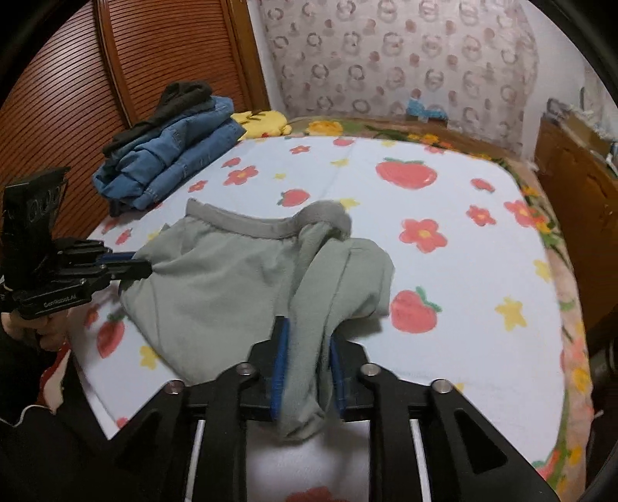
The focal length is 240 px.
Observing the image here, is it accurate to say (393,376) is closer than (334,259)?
Yes

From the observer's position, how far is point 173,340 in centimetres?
14.5

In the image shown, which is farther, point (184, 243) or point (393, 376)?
point (184, 243)

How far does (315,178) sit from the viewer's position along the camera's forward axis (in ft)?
0.98

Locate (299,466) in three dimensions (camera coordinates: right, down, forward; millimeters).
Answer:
(-5, 118, 95)

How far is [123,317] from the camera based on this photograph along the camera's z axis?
0.18 m

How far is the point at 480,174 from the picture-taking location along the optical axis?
27.5cm

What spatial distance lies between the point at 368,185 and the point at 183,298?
224mm

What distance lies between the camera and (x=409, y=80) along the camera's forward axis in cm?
140.6

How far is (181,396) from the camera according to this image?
0.06 meters

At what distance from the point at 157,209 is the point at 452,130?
1414mm

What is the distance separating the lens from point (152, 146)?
0.969ft

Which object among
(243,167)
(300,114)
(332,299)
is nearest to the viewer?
(332,299)

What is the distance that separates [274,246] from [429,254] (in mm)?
128

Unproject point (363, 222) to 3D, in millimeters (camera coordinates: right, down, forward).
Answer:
(52, -28, 228)

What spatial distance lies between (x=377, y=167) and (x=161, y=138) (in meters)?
0.33

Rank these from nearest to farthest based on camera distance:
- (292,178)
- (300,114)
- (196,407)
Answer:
(196,407), (292,178), (300,114)

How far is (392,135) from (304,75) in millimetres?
1247

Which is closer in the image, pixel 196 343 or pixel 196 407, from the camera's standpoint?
pixel 196 407

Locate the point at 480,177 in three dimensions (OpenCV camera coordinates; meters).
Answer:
(0.240, -0.107, 0.270)

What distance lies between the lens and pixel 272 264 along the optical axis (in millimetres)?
170

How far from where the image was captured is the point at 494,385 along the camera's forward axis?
0.343 ft

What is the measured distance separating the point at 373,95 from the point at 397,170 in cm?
182.3
